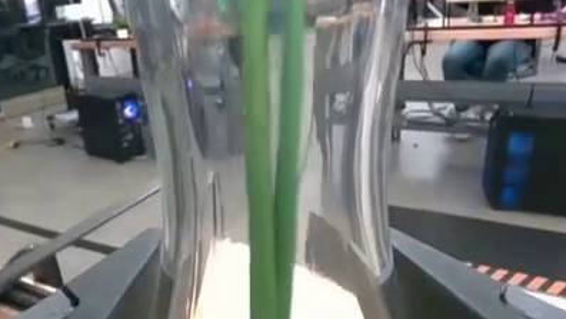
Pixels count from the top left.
Looking through the camera, the surface at (223, 302) is about eight centimetres away.
Comparing how far the surface at (420, 232) and the surface at (202, 89) are from the camera, the nearer is the surface at (202, 89).
From the viewpoint of this photo, the surface at (60, 99) is four hundred fifty centimetres away.
The estimated depth of the surface at (275, 136) from the camera is eight centimetres.
The camera is separated from the surface at (212, 89) by eight centimetres.
In this image, the depth of the surface at (210, 32) is roughly eight centimetres.
